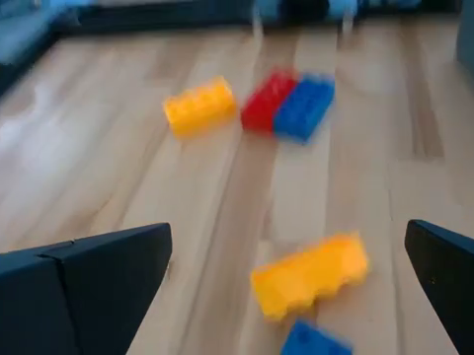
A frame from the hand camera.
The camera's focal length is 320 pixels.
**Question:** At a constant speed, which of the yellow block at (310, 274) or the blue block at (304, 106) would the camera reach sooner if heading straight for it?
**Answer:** the yellow block

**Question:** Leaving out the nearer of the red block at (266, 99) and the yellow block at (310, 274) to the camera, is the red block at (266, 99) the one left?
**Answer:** yes

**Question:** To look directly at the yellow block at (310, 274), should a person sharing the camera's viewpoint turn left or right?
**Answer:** right

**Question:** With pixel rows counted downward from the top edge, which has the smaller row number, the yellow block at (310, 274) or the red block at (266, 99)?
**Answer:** the red block

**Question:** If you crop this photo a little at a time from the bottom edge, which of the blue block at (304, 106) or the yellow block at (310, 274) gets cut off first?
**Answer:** the yellow block

